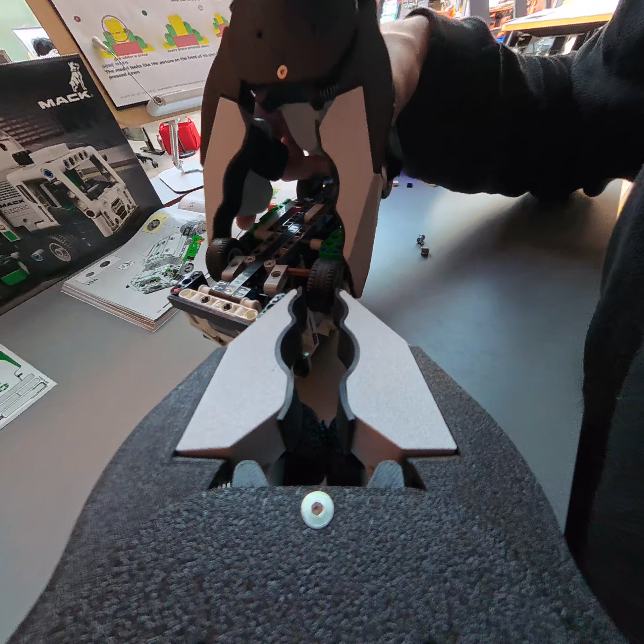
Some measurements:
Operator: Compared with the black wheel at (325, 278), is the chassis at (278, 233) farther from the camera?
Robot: yes
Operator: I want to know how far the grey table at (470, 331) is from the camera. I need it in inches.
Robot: 8.7
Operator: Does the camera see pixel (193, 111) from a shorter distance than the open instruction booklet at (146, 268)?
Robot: no
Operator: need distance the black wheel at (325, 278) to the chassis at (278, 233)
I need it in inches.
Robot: 2.8
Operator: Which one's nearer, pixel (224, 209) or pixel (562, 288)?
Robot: pixel (224, 209)
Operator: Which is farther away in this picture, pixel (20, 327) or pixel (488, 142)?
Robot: pixel (20, 327)
